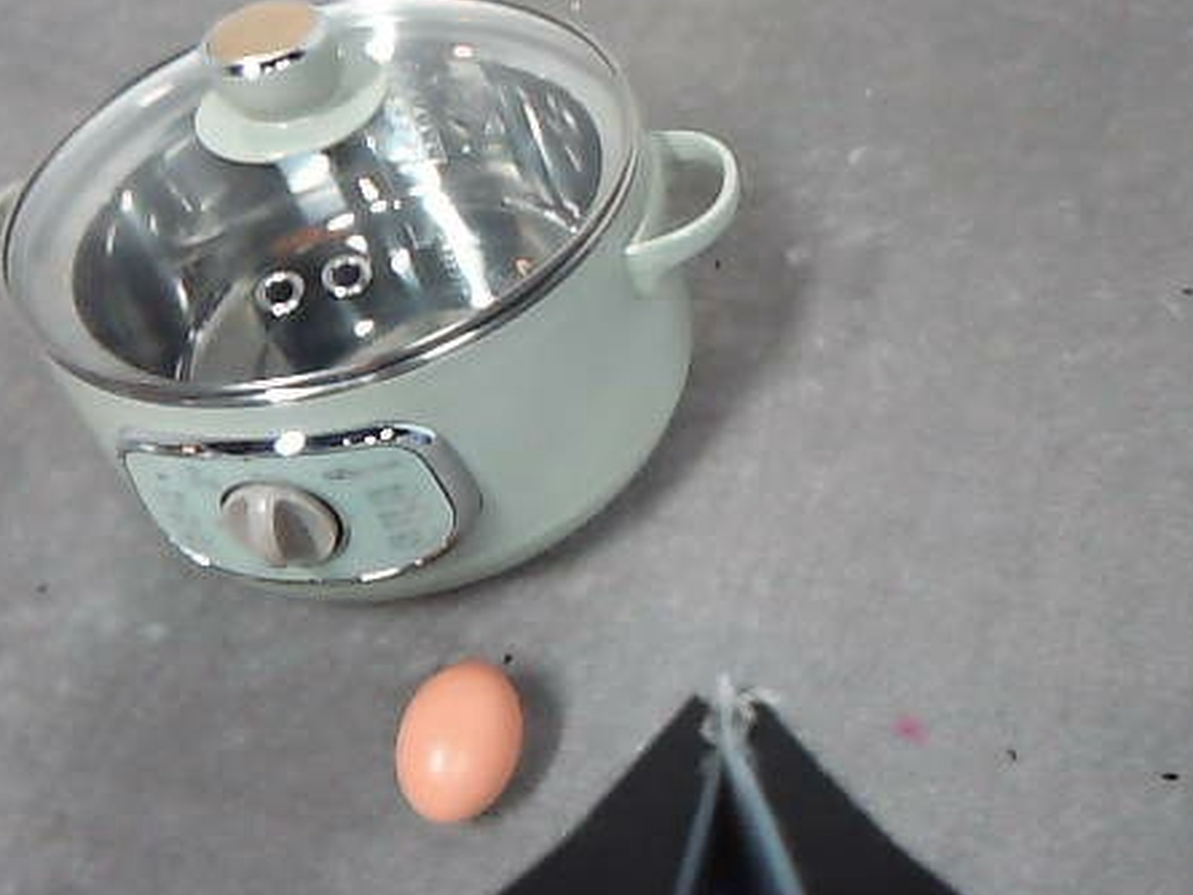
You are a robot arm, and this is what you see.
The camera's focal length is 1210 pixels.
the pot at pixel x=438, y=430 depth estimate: 16.0in.
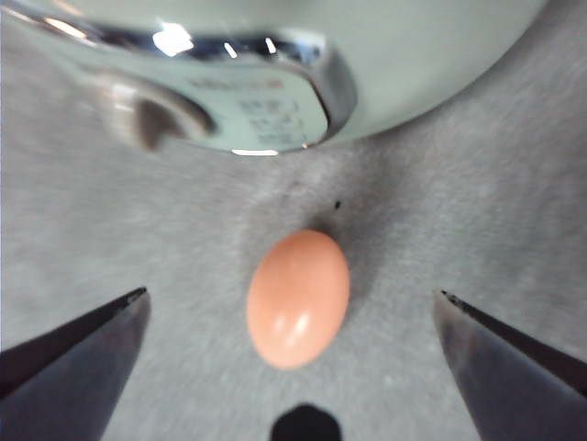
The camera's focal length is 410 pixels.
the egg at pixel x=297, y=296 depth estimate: 6.6in.
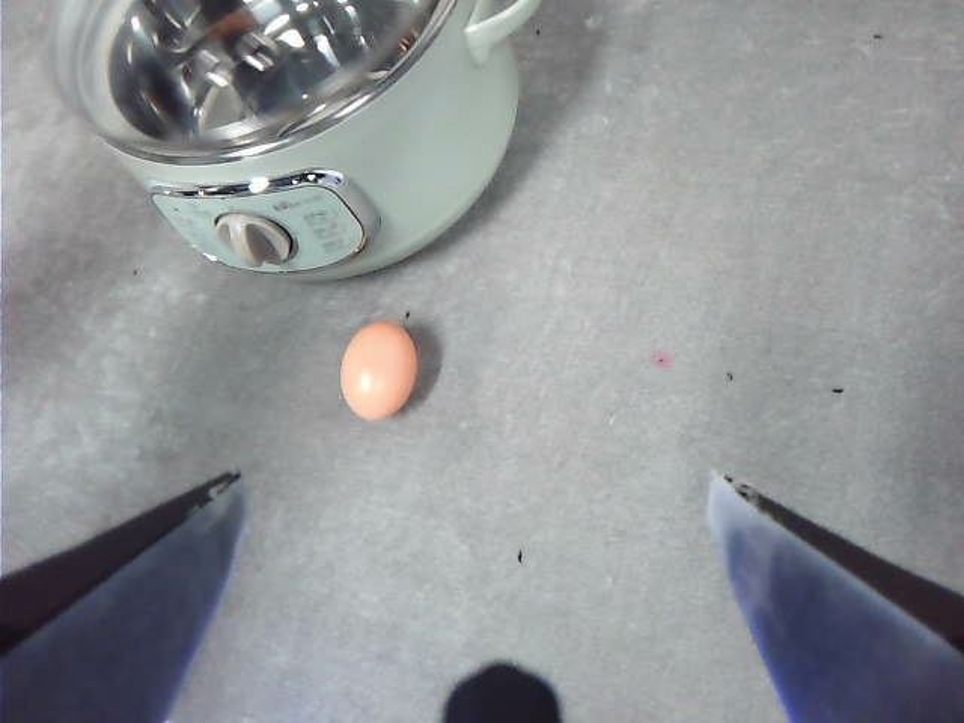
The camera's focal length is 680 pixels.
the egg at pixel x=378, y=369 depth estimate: 14.8in.
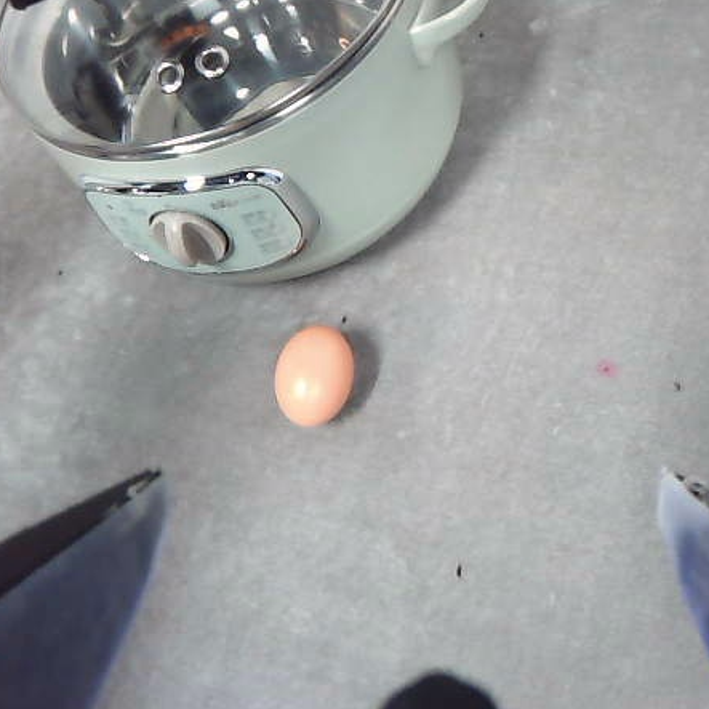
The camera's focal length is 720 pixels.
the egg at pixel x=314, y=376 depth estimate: 15.1in.
